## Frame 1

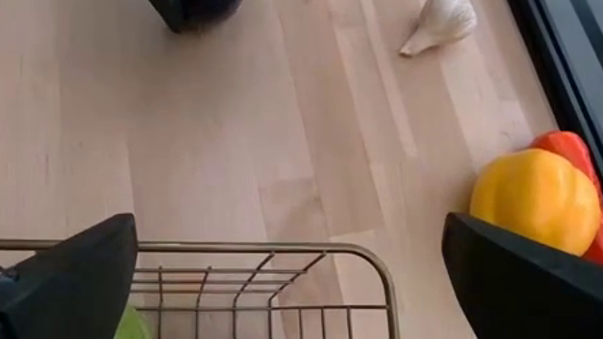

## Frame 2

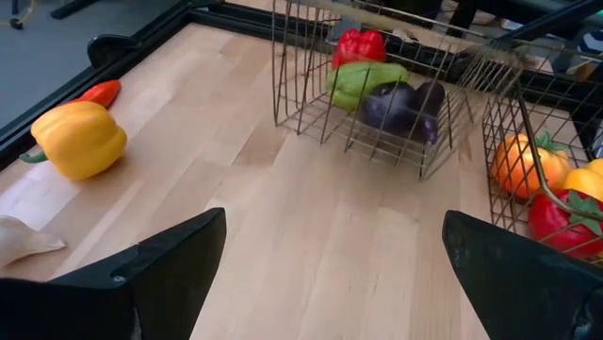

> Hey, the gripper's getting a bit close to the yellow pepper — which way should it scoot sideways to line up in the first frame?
right
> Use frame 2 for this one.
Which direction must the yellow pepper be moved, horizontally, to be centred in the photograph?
right
